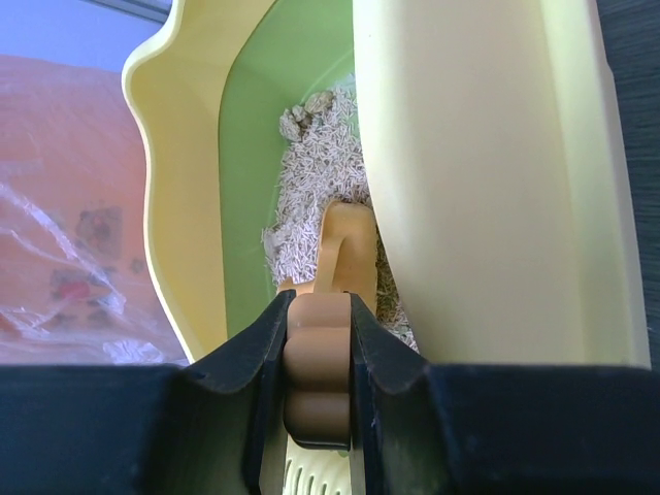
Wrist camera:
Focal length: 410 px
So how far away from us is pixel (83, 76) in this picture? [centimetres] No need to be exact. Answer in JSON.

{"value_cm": 30}

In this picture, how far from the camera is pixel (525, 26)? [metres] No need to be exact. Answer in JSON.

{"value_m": 0.12}

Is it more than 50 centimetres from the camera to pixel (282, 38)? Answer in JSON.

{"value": false}

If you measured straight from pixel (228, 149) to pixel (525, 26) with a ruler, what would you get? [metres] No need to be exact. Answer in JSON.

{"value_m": 0.26}

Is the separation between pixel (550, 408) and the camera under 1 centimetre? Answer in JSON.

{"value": false}

